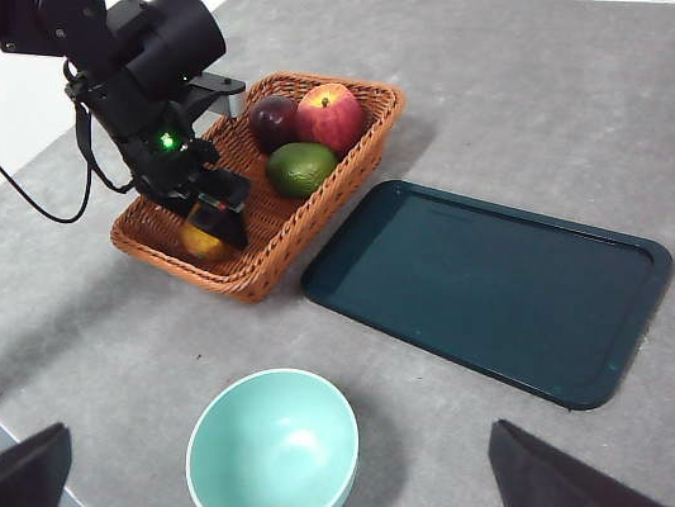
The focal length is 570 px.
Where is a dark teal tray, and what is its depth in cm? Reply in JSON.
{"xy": [486, 285], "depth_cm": 47.0}
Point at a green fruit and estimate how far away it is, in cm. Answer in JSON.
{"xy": [302, 167], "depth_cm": 55.0}
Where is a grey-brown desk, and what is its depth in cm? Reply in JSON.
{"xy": [522, 114], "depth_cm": 59.0}
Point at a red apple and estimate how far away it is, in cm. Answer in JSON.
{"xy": [329, 117], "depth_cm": 56.0}
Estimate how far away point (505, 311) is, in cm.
45.0
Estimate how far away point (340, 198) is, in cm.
56.6
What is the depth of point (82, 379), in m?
0.54
